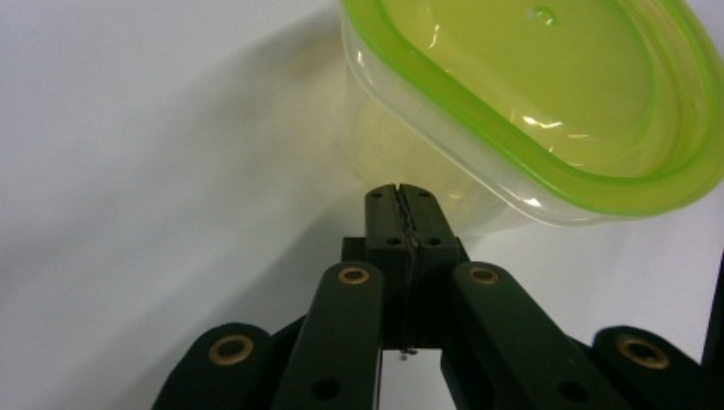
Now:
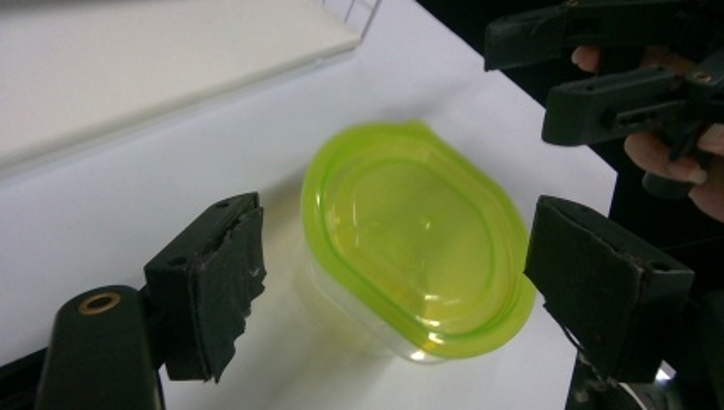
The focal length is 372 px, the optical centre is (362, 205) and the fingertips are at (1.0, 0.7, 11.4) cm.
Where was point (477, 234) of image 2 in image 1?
[624, 42]
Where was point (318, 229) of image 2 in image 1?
[370, 7]
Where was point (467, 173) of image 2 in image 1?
out of view
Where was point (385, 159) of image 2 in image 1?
out of view
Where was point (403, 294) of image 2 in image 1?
[517, 116]
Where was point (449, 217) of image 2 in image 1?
[576, 13]
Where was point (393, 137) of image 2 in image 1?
out of view
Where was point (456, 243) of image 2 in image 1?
[592, 51]
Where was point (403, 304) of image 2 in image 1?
[523, 128]
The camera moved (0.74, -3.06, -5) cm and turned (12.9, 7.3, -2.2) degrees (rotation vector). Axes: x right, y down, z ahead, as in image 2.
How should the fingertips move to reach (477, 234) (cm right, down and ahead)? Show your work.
In image 1: (624, 42)
Lens distortion: small
Corrected for the turn = (624, 42) rotated by (-12.9, -7.3, 2.2) degrees = (549, 150)
Disparity in y = 150 - 234 = -84 px
Pixels from centre = 150 - 205 = -55 px
Depth = (focal length * move down - pixels from centre * move ahead) / disparity = (372 * (-3.06) - (-55) * (-5)) / (-84) = (-1138.32 - 275) / (-84) = -1413.32 / (-84) = 16.8 cm
Right of the camera = (x - centre x) * depth / focal length = (477 - 362) * 16.8 / 372 = 5.2 cm
Down from the camera = (y - centre y) * depth / focal length = (234 - 205) * 16.8 / 372 = 1.3 cm
From the fingertips = (right, down, depth) - fingertips = (5.2, 1.3, 16.8) - (1.0, 0.7, 11.4) = (4.2, 0.6, 5.4) cm
Between the fingers? no
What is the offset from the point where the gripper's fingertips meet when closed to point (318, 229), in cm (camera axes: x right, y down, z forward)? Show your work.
In image 1: (370, 7)
Lens distortion: small
Corrected for the turn = (370, 7) rotated by (-12.9, -7.3, 2.2) degrees = (329, 103)
Disparity in y = 103 - 229 = -126 px
Pixels from centre = 103 - 205 = -102 px
Depth = (focal length * move down - pixels from centre * move ahead) / disparity = (372 * (-3.06) - (-102) * (-5)) / (-126) = (-1138.32 - 510) / (-126) = -1648.32 / (-126) = 13.1 cm
Right of the camera = (x - centre x) * depth / focal length = (318 - 362) * 13.1 / 372 = -1.5 cm
Down from the camera = (y - centre y) * depth / focal length = (229 - 205) * 13.1 / 372 = 0.8 cm
From the fingertips = (right, down, depth) - fingertips = (-1.5, 0.8, 13.1) - (1.0, 0.7, 11.4) = (-2.5, 0.1, 1.7) cm
Between the fingers? no
